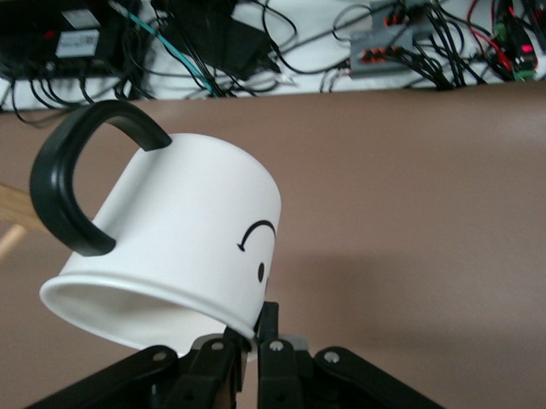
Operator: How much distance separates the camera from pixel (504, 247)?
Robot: 16.7 in
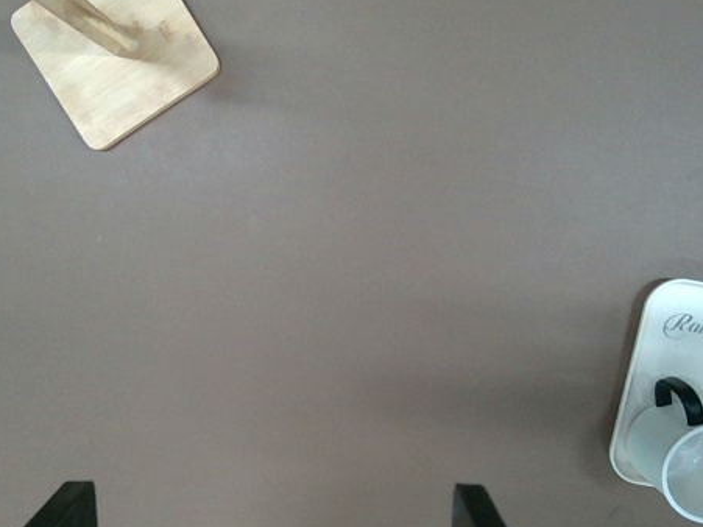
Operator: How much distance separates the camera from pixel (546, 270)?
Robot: 25.0 in
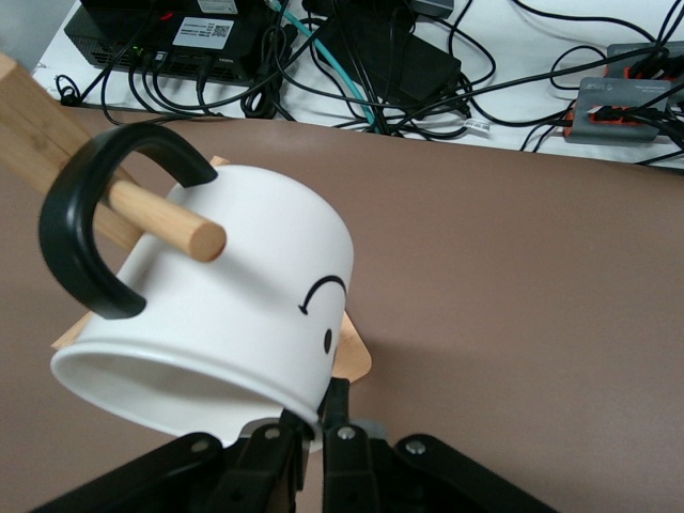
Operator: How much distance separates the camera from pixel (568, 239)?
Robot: 17.2 in
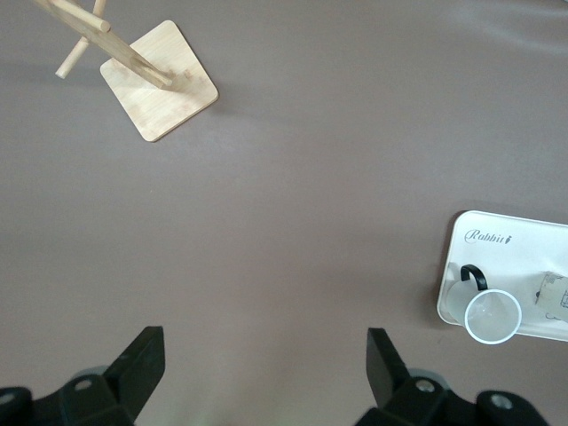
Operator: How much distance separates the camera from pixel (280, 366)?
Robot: 26.6 in
